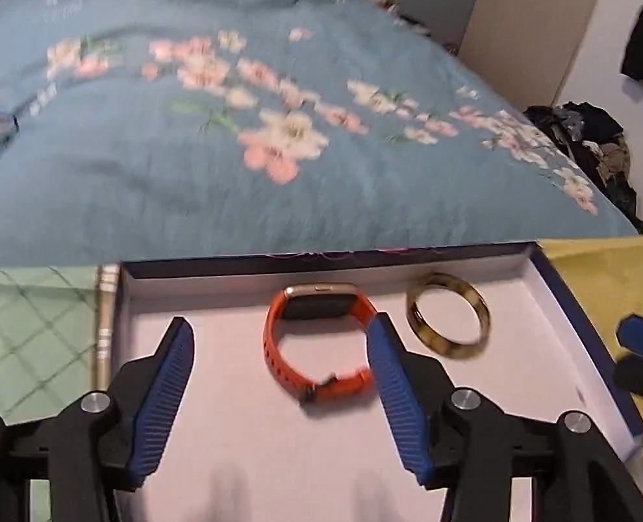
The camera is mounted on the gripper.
1. Looking at this photo, would you say the point at column 93, row 117 is nearer to the camera than the point at column 529, row 304?
No
2. Give me the range from the camera to the point at column 249, row 189.
0.385 metres
3. I need to know which is nearer the camera, the point at column 318, row 7 or the point at column 466, row 63.
The point at column 318, row 7
4. Calculate the distance from the point at column 529, row 304 to the point at column 343, row 273.
0.158 metres
5. If I'm looking through this camera, how far away is the point at column 216, row 325?
0.203 metres
6. Depth estimate for the point at column 343, row 273, please.
0.226 metres
7. Quick check: how far is the point at column 216, row 325 from the point at column 93, row 117?
0.325 metres
